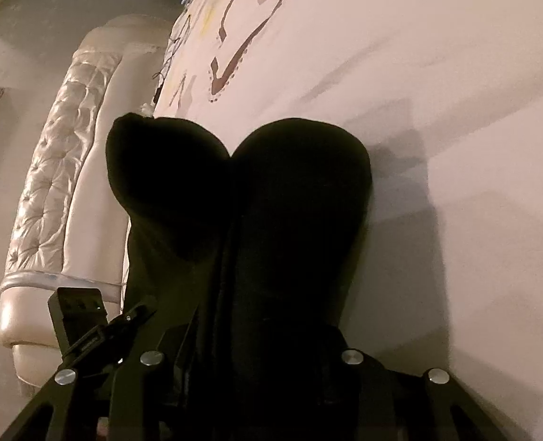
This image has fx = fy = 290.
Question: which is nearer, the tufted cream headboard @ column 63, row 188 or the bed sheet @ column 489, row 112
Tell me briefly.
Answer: I'd say the bed sheet.

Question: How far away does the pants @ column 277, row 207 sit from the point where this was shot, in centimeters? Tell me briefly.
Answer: About 10.6 cm.

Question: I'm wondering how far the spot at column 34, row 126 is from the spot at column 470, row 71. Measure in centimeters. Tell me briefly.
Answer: Just about 185.4 cm.

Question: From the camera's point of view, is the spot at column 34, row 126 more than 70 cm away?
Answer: yes

